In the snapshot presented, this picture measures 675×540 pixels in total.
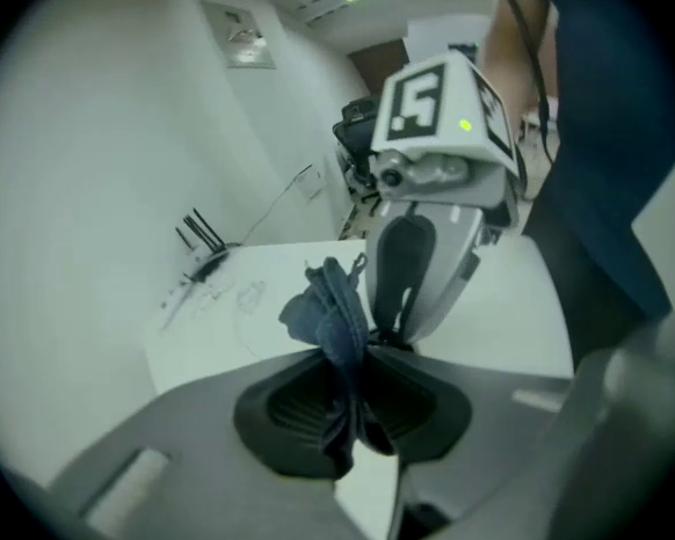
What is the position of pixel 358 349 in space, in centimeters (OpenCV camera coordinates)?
(1.2, 4.7, 9.7)

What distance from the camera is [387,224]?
0.483 ft

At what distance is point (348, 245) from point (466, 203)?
32.1 cm

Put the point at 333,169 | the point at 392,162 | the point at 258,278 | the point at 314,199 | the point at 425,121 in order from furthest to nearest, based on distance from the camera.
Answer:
the point at 333,169, the point at 314,199, the point at 258,278, the point at 392,162, the point at 425,121

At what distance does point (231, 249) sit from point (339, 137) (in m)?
1.277

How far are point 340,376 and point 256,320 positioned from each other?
323mm

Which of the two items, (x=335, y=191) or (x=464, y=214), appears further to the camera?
(x=335, y=191)

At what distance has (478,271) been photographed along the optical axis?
0.238 m

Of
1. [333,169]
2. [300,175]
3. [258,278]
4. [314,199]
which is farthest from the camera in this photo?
[333,169]

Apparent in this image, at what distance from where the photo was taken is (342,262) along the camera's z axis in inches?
14.77

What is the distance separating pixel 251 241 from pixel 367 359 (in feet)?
3.207

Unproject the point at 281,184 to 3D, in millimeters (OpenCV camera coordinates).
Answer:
(-337, -506, 946)

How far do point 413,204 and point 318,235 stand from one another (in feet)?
3.995

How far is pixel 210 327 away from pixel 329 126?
183.4 cm

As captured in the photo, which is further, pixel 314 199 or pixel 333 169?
pixel 333 169

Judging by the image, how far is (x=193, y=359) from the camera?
0.347 meters

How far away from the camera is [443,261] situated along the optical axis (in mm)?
104

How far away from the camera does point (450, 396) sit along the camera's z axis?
0.172 ft

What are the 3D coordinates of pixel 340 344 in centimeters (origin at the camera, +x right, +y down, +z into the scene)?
(0.2, 4.2, 9.4)

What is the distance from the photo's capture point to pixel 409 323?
0.114m

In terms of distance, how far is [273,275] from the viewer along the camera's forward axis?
0.443 m

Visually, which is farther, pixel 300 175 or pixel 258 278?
pixel 300 175

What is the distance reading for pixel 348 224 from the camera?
168.7 cm
